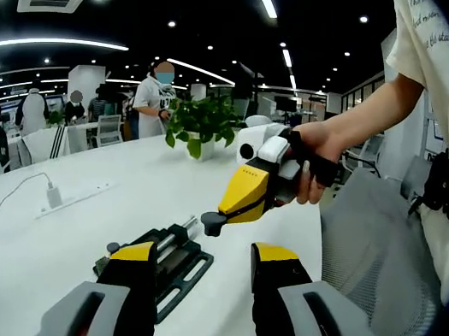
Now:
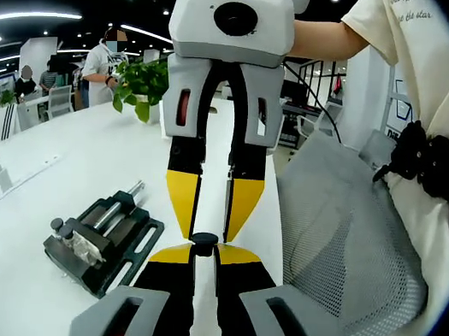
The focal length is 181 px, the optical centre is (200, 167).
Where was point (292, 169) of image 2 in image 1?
[336, 205]
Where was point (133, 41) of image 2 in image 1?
[180, 75]
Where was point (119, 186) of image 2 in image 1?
[173, 220]
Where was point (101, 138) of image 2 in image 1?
[153, 170]
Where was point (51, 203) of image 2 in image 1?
[103, 226]
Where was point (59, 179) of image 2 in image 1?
[111, 206]
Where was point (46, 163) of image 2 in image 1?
[98, 188]
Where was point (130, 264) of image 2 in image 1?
[178, 290]
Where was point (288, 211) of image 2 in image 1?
[330, 248]
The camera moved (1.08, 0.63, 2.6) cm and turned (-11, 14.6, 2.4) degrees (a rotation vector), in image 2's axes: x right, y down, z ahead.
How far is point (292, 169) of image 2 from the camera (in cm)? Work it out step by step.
In image 1: (336, 205)
Lens distortion: too large to triangulate
Depth by eye ≈ 39.5 cm
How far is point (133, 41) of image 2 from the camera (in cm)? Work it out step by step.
In image 1: (180, 75)
Lens distortion: too large to triangulate
Depth by eye ≈ 410.0 cm
